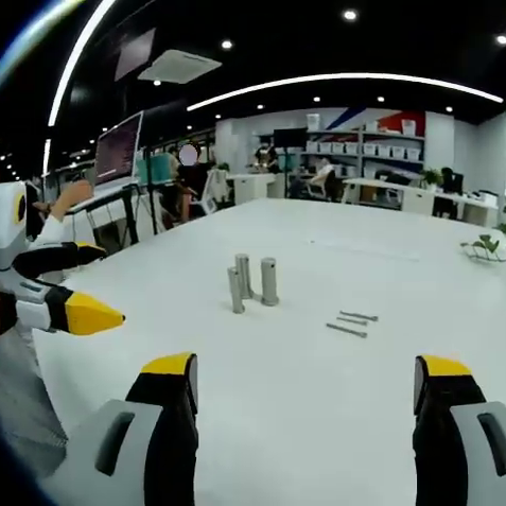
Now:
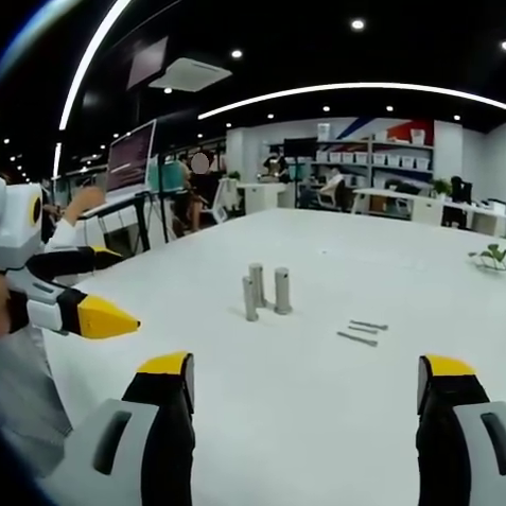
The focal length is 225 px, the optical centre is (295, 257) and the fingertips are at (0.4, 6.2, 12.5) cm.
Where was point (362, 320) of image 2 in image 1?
[352, 311]
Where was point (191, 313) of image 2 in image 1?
[178, 306]
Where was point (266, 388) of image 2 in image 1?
[254, 383]
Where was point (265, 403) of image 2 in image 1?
[253, 398]
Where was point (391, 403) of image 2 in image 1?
[383, 397]
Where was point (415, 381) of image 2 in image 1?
[411, 381]
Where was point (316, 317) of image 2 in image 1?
[305, 308]
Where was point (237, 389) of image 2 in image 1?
[224, 384]
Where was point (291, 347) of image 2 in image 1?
[278, 339]
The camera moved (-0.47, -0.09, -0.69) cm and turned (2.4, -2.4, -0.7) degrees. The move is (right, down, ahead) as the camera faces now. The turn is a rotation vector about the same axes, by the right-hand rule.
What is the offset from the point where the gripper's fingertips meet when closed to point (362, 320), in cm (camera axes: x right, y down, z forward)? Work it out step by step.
Same point in image 1: (352, 311)
Lens distortion: small
Corrected for the turn = (352, 311) rotated by (-2.4, 2.4, 0.7) degrees = (362, 323)
Shift in y = 323 - 320 = 3 px, too small to triangulate
Depth by eye ~ 29.4 cm
Right of the camera ~ 9.3 cm
Down from the camera ~ 8.8 cm
Offset = (right, down, depth) - fingertips = (9.3, 8.8, 29.4) - (0.4, 6.2, 12.5) = (8.9, 2.6, 16.9) cm
Between the fingers? no
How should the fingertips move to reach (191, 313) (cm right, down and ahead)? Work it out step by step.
Same point in image 1: (178, 306)
Lens distortion: too large to triangulate
Depth by eye ~ 30.0 cm
Right of the camera ~ -15.5 cm
Down from the camera ~ 8.4 cm
Offset = (right, down, depth) - fingertips = (-15.5, 8.4, 30.0) - (0.4, 6.2, 12.5) = (-15.9, 2.2, 17.5) cm
Between the fingers? no
